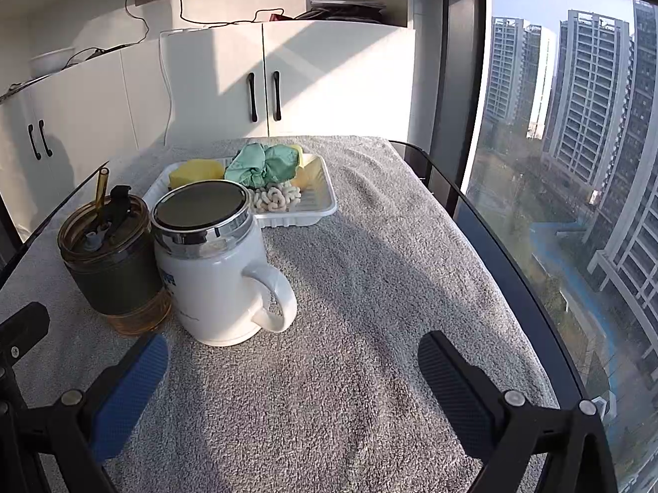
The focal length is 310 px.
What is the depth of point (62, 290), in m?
0.30
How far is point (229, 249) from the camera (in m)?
0.20
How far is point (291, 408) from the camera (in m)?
0.21
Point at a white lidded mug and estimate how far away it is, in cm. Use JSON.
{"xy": [216, 274], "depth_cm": 20.4}
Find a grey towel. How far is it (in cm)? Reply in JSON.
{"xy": [366, 299], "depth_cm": 29.0}
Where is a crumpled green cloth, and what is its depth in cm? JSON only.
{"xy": [264, 165], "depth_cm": 39.4}
